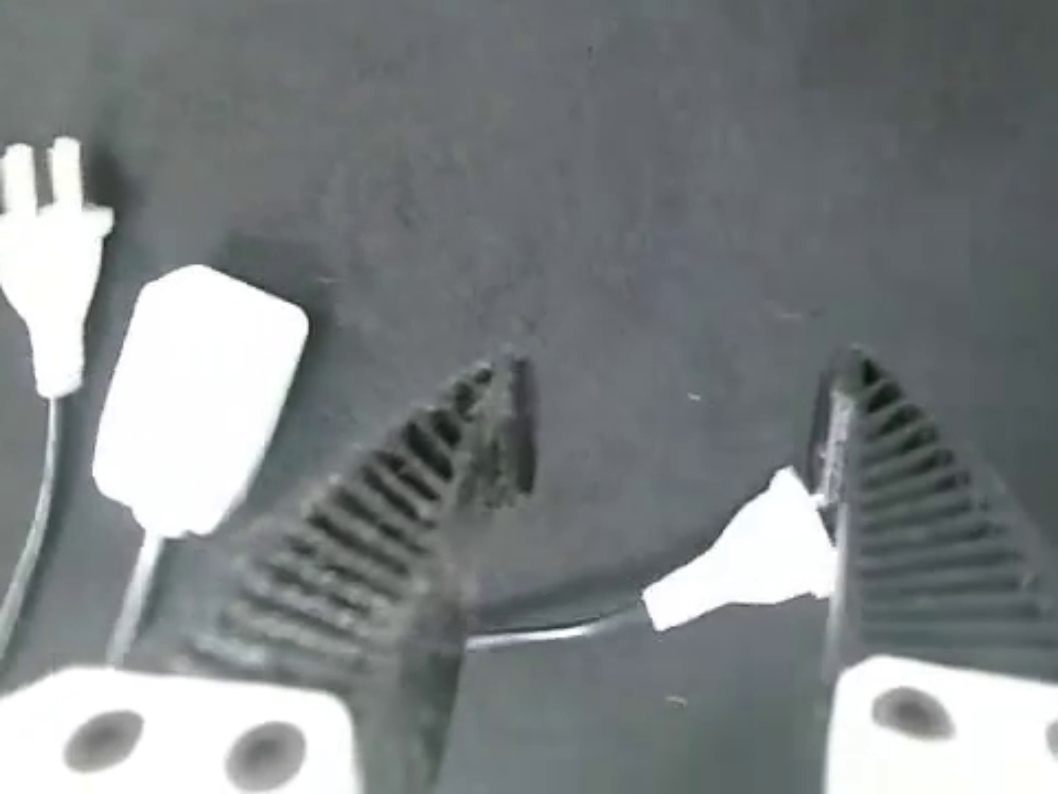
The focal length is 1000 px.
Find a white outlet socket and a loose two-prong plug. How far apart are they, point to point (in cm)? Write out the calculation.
White outlet socket: pixel (195, 393), depth ~ 19.9 cm
Loose two-prong plug: pixel (45, 254), depth ~ 20.4 cm
Offset in the image plane ~ 4.2 cm
Depth offset = 20.4 - 19.9 = 0.5 cm
Straight-line distance = sqrt(offset in the image plane**2 + depth offset**2) = sqrt(4.2**2 + 0.5**2) = 4.2 cm
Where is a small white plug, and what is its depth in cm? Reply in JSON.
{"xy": [750, 556], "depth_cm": 21.4}
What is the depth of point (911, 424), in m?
0.11
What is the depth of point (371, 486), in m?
0.10
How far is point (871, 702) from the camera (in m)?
0.07
